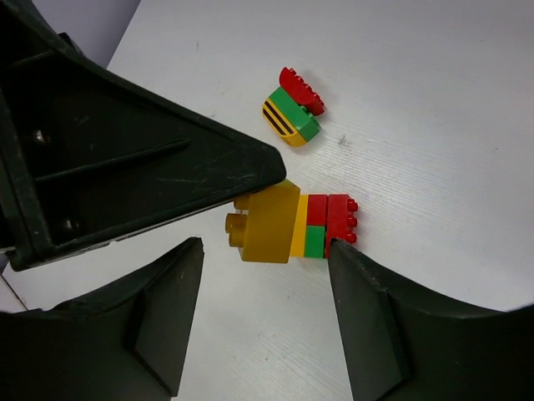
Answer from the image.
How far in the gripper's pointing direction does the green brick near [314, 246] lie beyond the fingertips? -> 94 mm
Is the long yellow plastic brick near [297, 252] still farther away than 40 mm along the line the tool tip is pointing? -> yes
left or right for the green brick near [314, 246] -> right
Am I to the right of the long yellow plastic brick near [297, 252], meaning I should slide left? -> no
